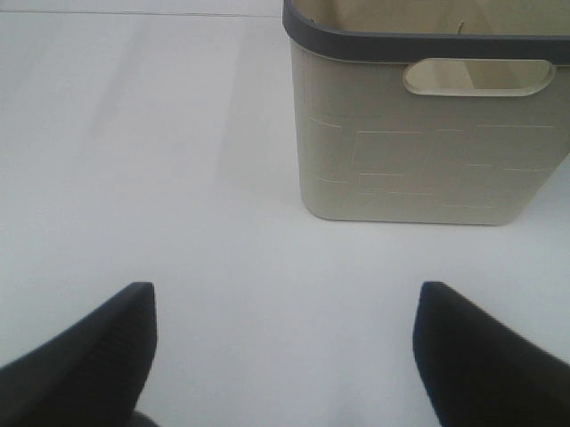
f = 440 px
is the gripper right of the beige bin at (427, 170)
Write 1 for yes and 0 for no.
0
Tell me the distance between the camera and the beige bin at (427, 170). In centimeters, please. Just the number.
36.4
